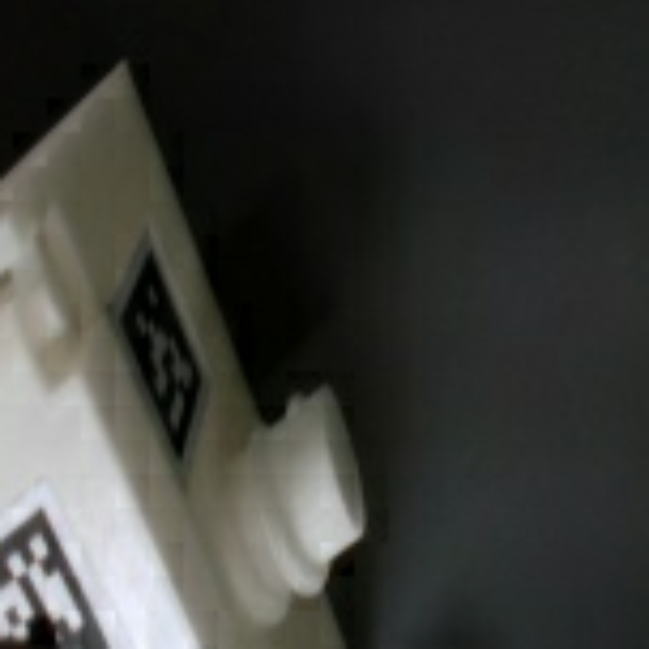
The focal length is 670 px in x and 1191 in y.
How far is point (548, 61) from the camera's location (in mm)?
155

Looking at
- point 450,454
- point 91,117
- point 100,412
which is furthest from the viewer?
point 450,454

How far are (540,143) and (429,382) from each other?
44 mm

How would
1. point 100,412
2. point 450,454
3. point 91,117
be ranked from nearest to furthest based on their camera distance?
1. point 100,412
2. point 91,117
3. point 450,454

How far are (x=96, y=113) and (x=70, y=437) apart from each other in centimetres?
4.5

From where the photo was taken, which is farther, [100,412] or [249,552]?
[249,552]

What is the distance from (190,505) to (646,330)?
117 millimetres

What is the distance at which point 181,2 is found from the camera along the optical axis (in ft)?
0.514

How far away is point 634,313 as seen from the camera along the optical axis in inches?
6.65

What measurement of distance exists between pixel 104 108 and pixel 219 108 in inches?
1.06

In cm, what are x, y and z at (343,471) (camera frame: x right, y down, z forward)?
(0.4, 1.8, 14.6)

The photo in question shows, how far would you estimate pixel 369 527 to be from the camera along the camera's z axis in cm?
18.8

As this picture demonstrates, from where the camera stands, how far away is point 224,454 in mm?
156

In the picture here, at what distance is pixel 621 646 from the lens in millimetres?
194

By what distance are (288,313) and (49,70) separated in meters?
0.064

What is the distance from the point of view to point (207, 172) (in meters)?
0.166

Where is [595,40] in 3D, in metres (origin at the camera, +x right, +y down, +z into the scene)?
(0.063, -0.037, 0.154)

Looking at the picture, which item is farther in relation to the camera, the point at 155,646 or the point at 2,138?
the point at 2,138

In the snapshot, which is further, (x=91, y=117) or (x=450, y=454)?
(x=450, y=454)

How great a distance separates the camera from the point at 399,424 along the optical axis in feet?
0.591

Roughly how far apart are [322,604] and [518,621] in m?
0.057

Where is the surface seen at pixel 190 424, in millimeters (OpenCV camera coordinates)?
(-28, 12, 144)

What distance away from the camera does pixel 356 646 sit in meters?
0.198
